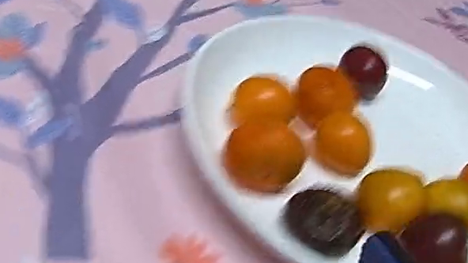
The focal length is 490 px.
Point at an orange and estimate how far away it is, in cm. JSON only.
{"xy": [263, 153], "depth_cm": 24.4}
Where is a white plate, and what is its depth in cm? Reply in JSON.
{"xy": [431, 122], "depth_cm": 34.1}
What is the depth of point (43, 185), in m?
0.251
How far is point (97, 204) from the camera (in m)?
0.247
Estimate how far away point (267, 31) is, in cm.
35.9
